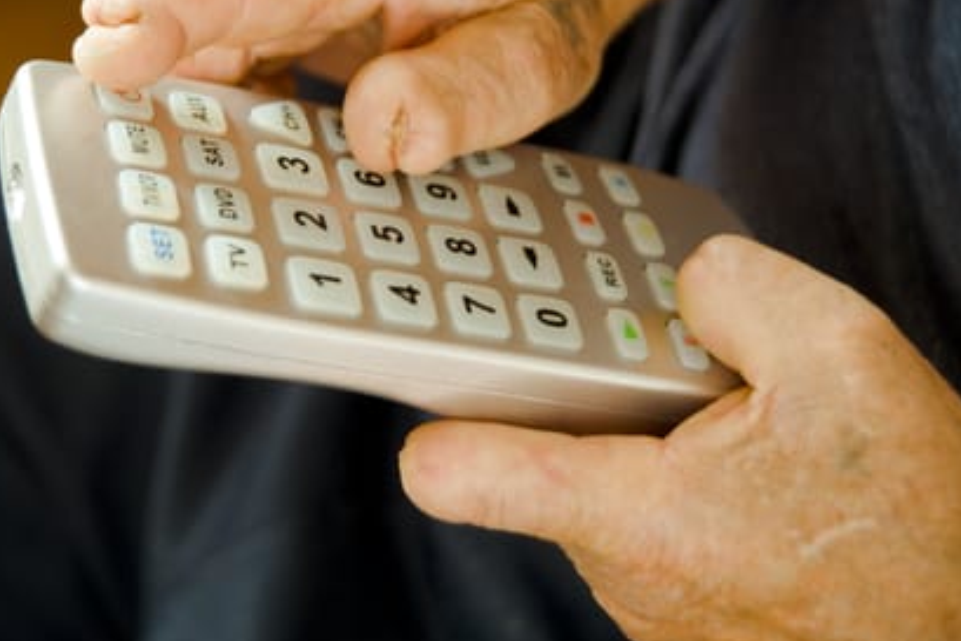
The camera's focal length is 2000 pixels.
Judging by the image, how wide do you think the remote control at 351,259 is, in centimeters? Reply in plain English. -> The estimated width of the remote control at 351,259 is 6.6 centimeters.
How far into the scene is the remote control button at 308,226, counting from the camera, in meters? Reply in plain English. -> The estimated depth of the remote control button at 308,226 from the camera is 0.492 meters.
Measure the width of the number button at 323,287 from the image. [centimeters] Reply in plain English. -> From the image, the width of the number button at 323,287 is estimated at 1.3 centimeters.
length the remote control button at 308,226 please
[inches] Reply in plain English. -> In the real world, the longest dimension of the remote control button at 308,226 is about 0.7 inches.
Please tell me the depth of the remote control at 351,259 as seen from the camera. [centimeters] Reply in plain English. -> The z-distance from the camera to the remote control at 351,259 is 49.2 centimeters.
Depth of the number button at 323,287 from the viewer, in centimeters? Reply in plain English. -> Seen from the camera, the number button at 323,287 lies at a depth of 47.6 centimeters.
